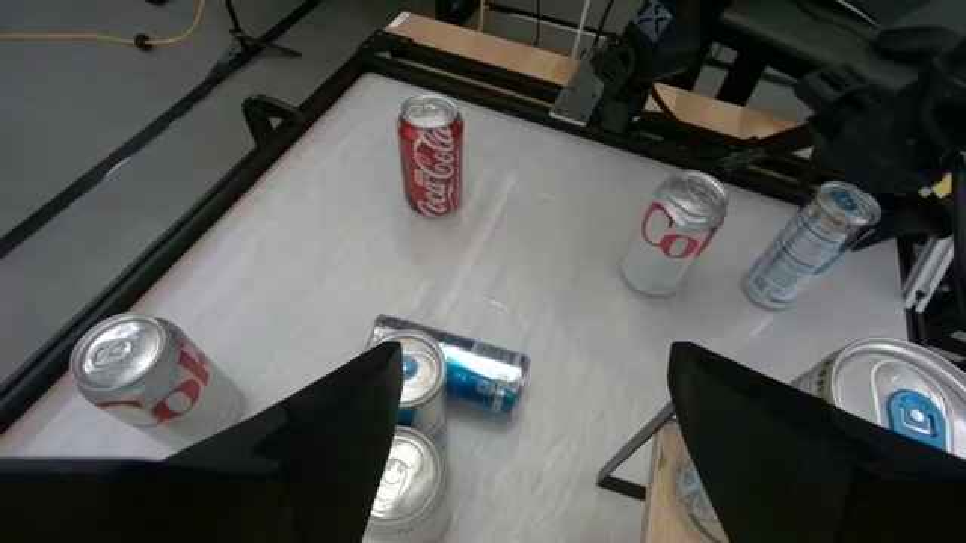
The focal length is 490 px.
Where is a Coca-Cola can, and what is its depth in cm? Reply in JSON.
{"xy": [430, 151], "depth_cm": 46.4}
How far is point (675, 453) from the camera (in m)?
0.266
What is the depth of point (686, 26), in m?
0.509
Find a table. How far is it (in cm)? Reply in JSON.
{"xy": [566, 362], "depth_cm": 45.6}
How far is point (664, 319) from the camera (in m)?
0.490
